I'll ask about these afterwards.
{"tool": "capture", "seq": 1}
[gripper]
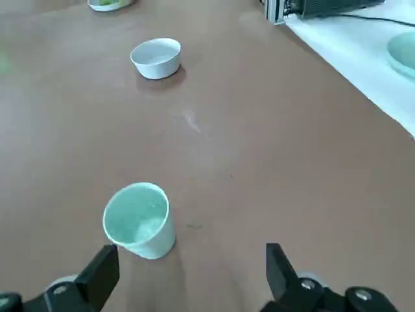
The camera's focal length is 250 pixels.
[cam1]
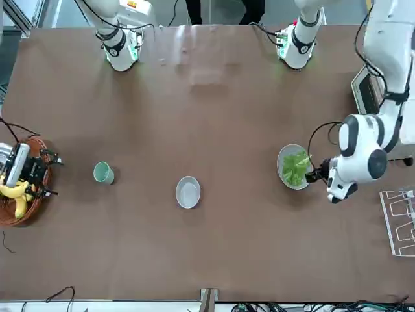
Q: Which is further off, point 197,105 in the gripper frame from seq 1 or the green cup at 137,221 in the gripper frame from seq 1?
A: It would be point 197,105 in the gripper frame from seq 1.
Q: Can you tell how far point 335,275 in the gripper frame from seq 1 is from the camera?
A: 11.6 inches from the camera.
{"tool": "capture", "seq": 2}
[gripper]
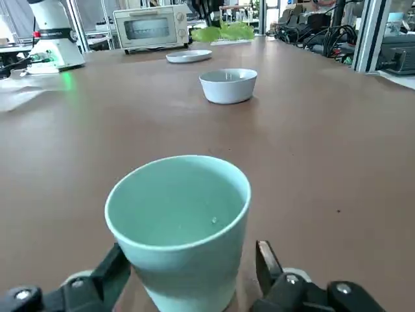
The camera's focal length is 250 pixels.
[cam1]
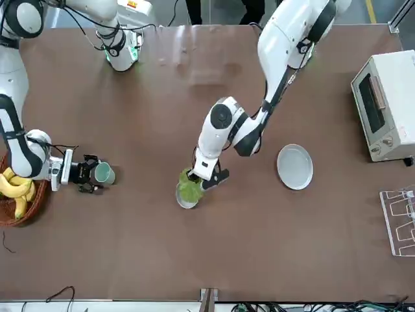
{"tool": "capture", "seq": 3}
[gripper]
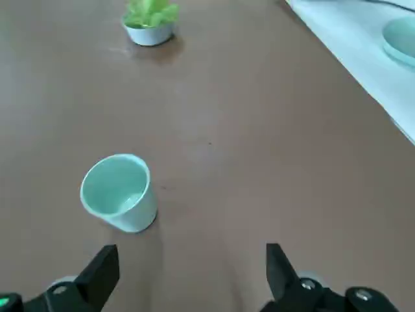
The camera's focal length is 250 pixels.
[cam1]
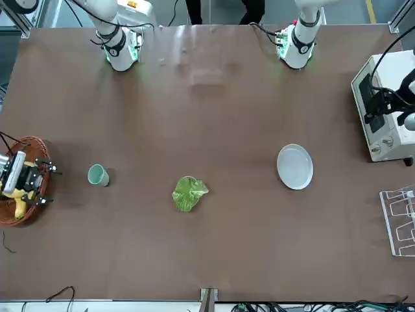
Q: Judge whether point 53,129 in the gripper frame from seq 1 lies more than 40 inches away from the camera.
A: No.
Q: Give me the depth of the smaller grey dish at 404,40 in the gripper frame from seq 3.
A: It's 20.8 inches away.
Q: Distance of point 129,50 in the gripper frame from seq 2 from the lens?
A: Roughly 52.4 inches.
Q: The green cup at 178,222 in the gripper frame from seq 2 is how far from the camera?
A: About 6.6 inches.
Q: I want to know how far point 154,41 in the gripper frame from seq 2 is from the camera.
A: 52.2 inches, roughly.
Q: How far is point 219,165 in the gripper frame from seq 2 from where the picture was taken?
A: 5.7 inches or so.
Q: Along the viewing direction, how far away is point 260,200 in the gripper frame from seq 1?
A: 14.5 inches, roughly.
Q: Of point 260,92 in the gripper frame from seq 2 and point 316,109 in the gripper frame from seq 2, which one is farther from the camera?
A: Point 260,92 in the gripper frame from seq 2 is deeper.
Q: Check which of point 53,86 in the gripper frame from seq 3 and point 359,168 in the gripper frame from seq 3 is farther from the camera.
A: The more distant is point 53,86 in the gripper frame from seq 3.
